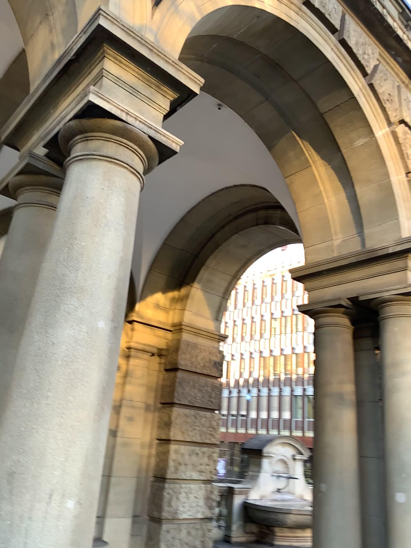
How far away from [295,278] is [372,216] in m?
0.99

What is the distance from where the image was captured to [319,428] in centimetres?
403

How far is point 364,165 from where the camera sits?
423 centimetres

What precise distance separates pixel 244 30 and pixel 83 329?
270 cm

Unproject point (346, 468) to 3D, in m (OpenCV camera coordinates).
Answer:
(1.20, 1.69, 3.83)

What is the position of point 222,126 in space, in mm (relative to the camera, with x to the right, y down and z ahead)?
(186, -1471, 4715)

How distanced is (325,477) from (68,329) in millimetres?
3053

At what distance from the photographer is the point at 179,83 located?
7.56 ft

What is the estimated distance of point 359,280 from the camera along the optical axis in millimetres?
4195

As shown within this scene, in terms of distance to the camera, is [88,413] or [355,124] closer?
[88,413]

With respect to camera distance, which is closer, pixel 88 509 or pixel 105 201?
pixel 88 509

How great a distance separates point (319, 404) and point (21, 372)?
9.66 feet

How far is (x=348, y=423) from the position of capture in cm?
394

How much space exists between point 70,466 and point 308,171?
3815mm

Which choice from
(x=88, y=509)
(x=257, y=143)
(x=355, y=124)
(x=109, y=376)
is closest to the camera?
(x=88, y=509)

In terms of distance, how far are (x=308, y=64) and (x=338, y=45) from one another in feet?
1.03

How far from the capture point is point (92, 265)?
1.87m

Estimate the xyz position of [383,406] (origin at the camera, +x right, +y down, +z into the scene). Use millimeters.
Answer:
(1697, 1317, 4324)

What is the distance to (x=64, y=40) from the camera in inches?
113

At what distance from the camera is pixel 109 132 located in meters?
2.09

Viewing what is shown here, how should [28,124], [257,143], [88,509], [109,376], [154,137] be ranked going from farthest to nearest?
[257,143], [28,124], [154,137], [109,376], [88,509]

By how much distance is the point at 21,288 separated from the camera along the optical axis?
92.9 inches

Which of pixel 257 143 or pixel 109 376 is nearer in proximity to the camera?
pixel 109 376
